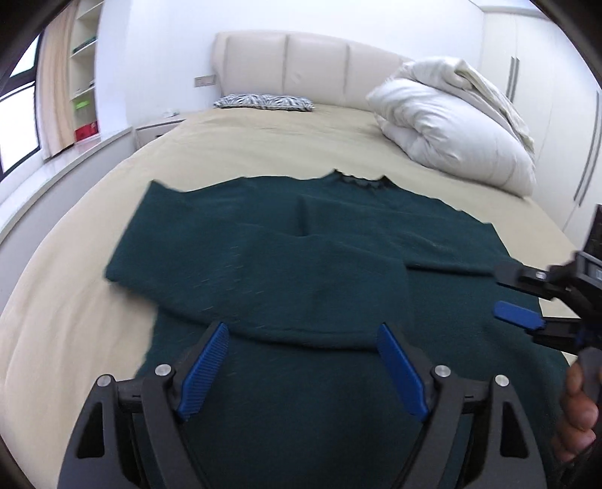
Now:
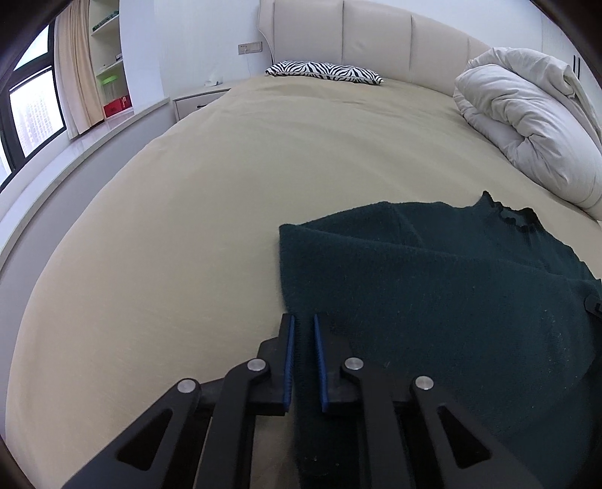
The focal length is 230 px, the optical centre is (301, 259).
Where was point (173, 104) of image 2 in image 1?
[135, 133]
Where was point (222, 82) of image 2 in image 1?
[178, 113]
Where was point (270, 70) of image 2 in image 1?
[217, 103]
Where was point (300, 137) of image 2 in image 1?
[213, 156]
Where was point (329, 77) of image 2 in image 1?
[267, 107]
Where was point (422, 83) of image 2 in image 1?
[356, 105]
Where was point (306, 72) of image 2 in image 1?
[247, 104]
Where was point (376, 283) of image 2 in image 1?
[217, 209]
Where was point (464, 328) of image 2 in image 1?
[263, 225]
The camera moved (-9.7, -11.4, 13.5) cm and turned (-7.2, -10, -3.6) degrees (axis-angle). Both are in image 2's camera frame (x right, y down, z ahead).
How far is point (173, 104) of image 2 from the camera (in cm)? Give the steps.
Same point in image 1: (135, 133)
Lens distortion: too large to triangulate
Depth by eye ≈ 115.7 cm
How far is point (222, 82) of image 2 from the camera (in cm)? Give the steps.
Same point in image 1: (178, 113)
Lens distortion: too large to triangulate
Depth by eye ≈ 132.6 cm
